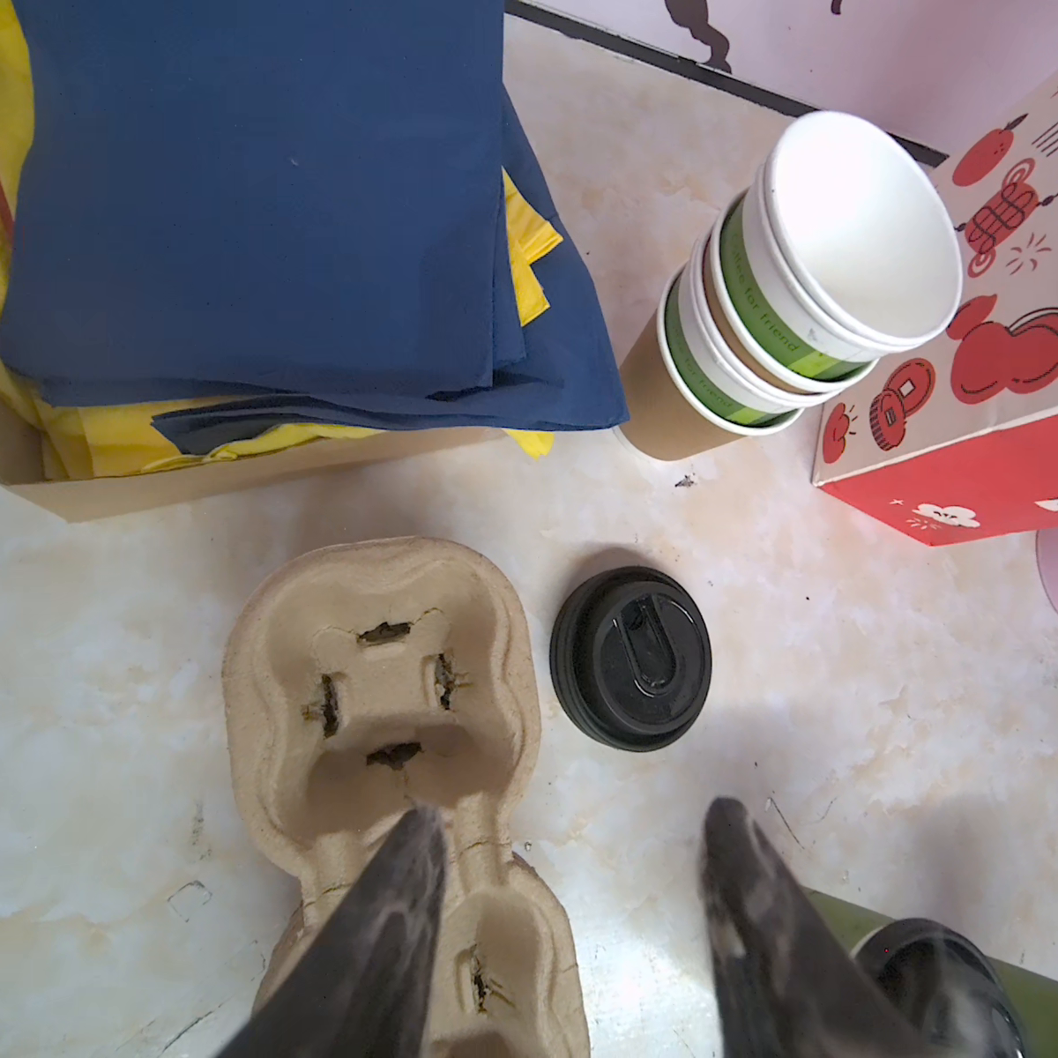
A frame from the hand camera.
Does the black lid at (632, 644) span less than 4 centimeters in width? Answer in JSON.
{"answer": false}
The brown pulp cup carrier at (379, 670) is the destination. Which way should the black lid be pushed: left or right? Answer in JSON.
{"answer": "left"}
